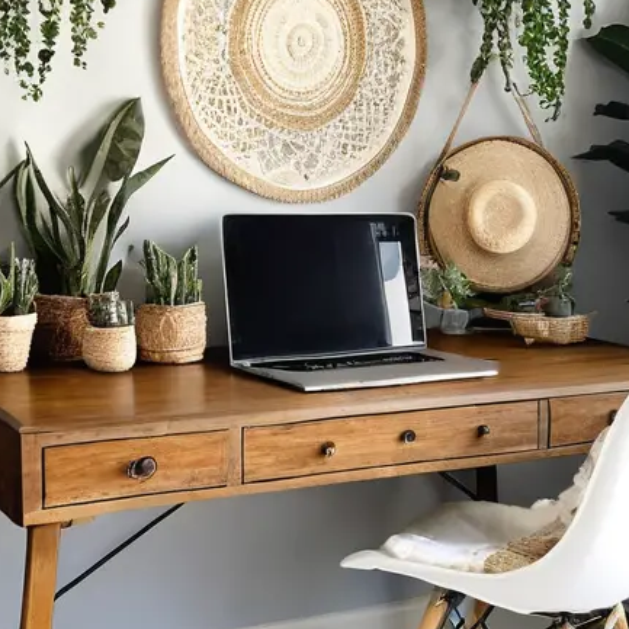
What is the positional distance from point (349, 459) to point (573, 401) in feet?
1.53

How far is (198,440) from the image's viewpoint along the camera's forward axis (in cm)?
225

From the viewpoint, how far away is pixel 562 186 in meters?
3.23

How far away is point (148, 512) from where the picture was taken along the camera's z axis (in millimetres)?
2998

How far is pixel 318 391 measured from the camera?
241 centimetres

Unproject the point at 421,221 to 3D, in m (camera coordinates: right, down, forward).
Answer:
(0.25, -0.21, 3.14)

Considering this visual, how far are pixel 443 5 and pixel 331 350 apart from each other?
0.89 metres

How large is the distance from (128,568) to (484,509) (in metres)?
0.81

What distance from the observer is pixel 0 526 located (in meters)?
2.85

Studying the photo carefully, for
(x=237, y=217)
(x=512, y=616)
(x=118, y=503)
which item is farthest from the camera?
(x=512, y=616)

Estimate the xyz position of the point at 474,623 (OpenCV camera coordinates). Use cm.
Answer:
(30, 57, 258)

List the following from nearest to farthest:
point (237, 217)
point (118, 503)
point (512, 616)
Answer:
point (118, 503)
point (237, 217)
point (512, 616)

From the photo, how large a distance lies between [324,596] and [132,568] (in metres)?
0.46

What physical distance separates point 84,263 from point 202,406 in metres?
0.55

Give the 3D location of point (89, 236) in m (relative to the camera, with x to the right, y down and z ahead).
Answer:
(-0.44, -0.15, 2.72)

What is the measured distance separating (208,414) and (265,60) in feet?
3.28

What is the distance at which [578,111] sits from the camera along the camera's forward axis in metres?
3.29

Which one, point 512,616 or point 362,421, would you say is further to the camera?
point 512,616

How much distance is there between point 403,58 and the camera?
3.08m

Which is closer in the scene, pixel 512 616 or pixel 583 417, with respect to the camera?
pixel 583 417

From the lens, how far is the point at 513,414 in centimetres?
252

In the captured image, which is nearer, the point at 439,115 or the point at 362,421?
the point at 362,421

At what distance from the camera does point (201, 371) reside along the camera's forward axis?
266cm
